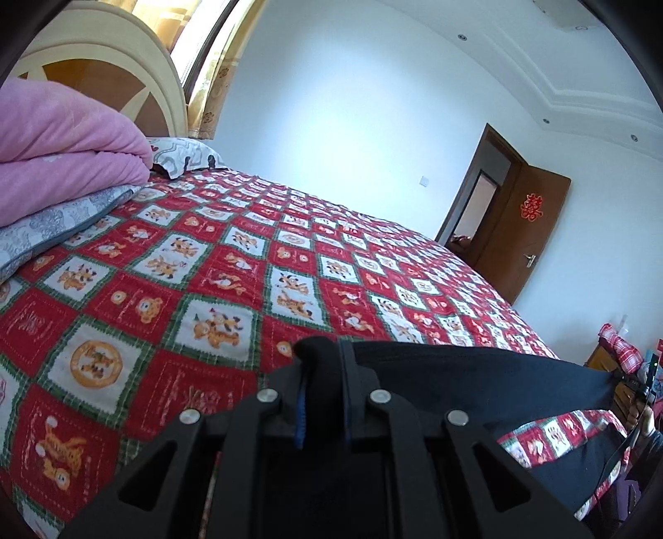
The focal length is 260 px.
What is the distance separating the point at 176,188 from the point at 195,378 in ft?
1.99

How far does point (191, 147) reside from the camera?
77.1cm

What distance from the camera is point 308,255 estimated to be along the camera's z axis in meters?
0.52

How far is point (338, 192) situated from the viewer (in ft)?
7.34

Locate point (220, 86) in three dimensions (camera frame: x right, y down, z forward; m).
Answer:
(-0.655, -1.247, 1.148)

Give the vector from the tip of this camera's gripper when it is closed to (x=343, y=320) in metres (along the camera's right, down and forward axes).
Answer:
(0.029, 0.019, 0.230)

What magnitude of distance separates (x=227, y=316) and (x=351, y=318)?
18.7cm

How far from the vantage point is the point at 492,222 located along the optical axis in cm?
264.7

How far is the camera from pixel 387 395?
7.6 centimetres

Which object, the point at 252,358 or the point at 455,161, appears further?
the point at 455,161

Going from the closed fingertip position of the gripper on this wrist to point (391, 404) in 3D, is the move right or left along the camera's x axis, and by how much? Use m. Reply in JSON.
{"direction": "right", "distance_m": 0.022}

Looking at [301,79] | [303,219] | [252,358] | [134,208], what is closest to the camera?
[252,358]

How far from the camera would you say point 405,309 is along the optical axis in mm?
511

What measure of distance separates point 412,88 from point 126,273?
8.622 ft

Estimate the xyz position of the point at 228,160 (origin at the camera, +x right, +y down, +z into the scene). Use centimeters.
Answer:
(-83.3, -107.9, 194.0)

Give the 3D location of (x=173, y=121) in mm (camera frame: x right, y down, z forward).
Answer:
(-795, -857, 964)

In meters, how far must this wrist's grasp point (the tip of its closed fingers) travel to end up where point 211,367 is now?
0.13

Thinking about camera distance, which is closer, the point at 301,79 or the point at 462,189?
the point at 301,79

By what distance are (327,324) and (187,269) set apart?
20.6 centimetres

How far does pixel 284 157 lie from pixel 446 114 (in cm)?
169.1

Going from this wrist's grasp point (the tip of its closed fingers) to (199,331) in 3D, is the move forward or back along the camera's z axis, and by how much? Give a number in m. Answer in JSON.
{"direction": "forward", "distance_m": 0.099}

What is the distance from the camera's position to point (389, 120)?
1938 millimetres

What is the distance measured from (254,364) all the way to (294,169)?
7.067 ft

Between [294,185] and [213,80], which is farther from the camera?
[294,185]

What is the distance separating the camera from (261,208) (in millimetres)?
703

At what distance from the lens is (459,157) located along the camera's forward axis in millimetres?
2159

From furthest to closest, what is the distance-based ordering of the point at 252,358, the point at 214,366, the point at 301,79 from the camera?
the point at 301,79 → the point at 252,358 → the point at 214,366
